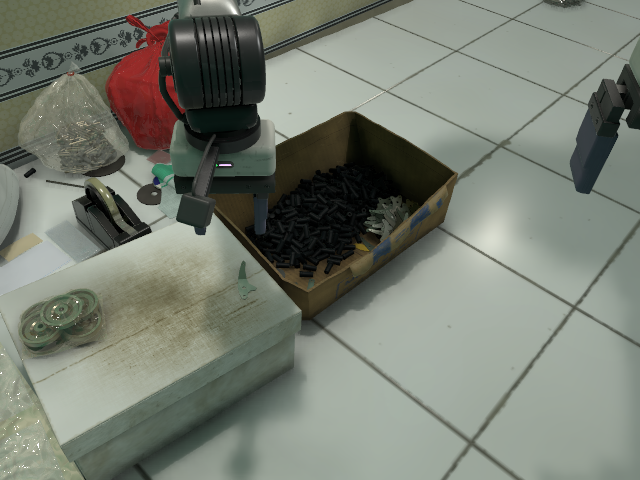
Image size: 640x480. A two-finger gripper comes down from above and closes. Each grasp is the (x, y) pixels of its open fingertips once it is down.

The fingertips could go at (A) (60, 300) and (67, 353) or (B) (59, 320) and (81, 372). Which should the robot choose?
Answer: A

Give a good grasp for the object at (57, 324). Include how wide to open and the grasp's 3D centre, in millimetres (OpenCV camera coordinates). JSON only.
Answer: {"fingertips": [[46, 298], [59, 357]], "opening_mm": 90, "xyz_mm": [-300, 97, 630]}

